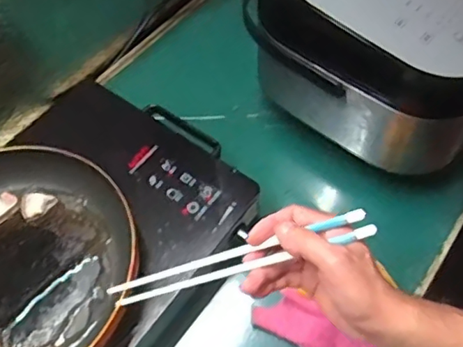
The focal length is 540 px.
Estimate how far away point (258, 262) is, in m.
0.46
